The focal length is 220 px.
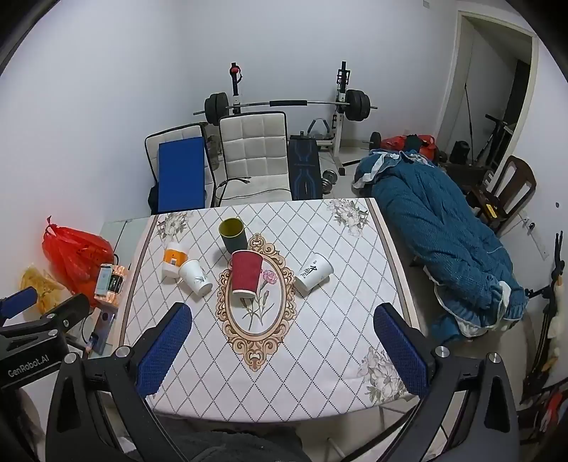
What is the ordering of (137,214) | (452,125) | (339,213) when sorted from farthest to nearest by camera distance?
(452,125) > (137,214) > (339,213)

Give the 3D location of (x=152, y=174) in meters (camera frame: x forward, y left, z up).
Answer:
(1.274, 0.892, 0.464)

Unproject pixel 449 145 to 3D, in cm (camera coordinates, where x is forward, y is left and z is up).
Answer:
(230.6, -250.1, 143.4)

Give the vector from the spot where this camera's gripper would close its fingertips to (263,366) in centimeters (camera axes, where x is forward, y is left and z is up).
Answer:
(34.8, 4.6, -26.9)

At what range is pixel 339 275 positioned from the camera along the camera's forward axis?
0.625 metres

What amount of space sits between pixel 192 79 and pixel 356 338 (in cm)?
246.6

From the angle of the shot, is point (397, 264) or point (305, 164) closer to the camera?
point (397, 264)

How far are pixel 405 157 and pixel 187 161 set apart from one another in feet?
5.447

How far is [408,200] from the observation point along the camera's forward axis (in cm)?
137.0

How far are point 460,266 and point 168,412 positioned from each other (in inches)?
56.63

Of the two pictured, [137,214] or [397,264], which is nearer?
[397,264]

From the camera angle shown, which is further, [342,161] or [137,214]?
[342,161]

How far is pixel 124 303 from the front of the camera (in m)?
0.566

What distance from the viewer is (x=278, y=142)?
4.139 ft

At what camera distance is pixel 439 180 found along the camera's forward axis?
55.84 inches

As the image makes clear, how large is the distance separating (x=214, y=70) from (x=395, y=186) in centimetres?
200.4

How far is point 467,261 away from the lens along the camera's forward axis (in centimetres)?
92.8

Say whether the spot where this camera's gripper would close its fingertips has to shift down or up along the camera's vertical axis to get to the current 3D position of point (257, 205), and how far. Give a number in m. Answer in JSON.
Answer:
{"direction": "up", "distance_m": 0.174}

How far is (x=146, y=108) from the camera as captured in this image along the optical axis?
1039 mm

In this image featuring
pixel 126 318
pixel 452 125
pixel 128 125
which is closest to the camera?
pixel 126 318

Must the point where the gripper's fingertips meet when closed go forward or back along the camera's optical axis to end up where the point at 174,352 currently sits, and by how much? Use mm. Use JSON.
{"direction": "back", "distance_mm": 43}

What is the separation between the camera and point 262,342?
515 millimetres

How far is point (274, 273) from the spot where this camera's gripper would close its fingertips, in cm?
51.0

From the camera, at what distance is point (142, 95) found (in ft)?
3.141

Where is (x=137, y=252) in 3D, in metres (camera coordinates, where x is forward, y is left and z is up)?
(0.692, 0.539, -0.039)

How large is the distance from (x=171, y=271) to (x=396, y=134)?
2.904m

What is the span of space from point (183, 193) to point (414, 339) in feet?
4.327
